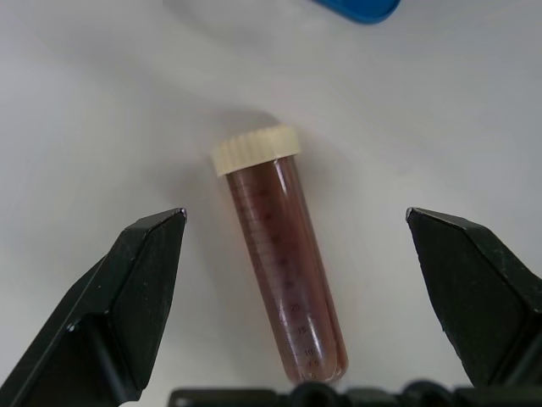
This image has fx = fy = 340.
In the real scene, point <309, 298> and point <468, 278> are separated by 2.7in, point to point.
As for point <309, 298> and point <469, 228>, the farther away is point <309, 298>.
In camera coordinates, point <172, 214> has a depth of 3.6in.
